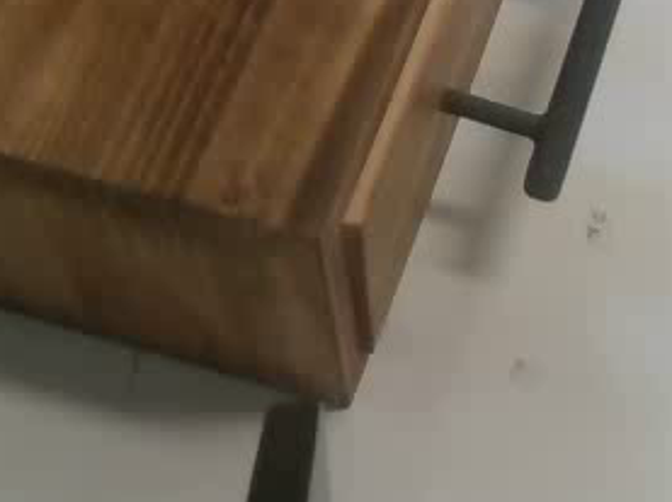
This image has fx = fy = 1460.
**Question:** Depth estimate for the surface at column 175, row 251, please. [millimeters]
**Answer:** approx. 512 millimeters

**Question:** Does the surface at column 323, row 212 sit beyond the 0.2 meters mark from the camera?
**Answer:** yes

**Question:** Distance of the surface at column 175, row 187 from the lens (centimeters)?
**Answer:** approx. 48.3 centimeters

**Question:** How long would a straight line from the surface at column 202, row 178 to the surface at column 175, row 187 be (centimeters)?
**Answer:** approx. 0.9 centimeters

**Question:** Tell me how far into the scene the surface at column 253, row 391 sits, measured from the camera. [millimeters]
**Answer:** approx. 590 millimeters

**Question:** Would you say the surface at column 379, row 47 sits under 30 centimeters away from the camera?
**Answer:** no

